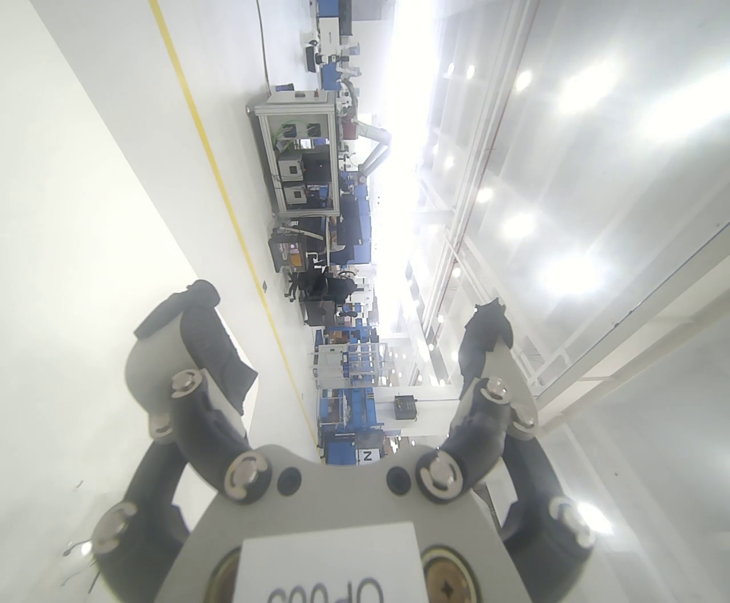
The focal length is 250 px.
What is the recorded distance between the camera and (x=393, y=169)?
19.655 ft

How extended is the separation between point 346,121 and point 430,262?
15.418 feet

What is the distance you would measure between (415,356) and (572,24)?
6.52m

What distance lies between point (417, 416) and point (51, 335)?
7091 millimetres

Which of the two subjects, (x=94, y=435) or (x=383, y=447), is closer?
(x=94, y=435)

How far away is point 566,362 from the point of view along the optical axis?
4203 millimetres

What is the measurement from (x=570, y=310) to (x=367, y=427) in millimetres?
4738

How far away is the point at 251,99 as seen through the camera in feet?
8.98

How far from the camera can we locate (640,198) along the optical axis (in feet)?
9.30

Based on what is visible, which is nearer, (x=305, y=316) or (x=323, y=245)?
(x=323, y=245)

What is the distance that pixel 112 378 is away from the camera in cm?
35.8

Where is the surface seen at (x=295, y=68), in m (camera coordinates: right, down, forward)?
(-0.964, -4.008, 4.429)

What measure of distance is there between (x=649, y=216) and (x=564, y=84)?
2178 mm

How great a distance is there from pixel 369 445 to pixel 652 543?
14.599 feet

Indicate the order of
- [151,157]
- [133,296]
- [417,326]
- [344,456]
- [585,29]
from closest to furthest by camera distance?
[133,296] → [151,157] → [585,29] → [344,456] → [417,326]

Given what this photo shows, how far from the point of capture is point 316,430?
5.83 metres

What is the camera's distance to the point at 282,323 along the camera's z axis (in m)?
3.62

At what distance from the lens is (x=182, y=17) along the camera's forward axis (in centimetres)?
165.1

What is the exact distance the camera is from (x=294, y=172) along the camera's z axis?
3080mm

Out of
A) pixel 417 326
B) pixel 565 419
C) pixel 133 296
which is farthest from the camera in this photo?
pixel 417 326

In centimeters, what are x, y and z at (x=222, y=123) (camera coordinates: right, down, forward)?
(-106.5, -145.5, 210.2)

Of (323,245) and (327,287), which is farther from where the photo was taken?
(327,287)

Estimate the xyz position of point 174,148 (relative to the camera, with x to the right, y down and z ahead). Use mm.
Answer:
(-1069, -913, 1543)
